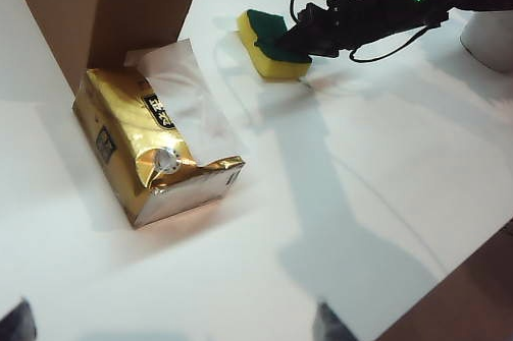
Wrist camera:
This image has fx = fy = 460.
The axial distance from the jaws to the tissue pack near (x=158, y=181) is 9.1 in.
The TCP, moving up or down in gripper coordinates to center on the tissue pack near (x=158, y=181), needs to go 5.0 in down.
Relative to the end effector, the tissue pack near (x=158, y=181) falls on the left.
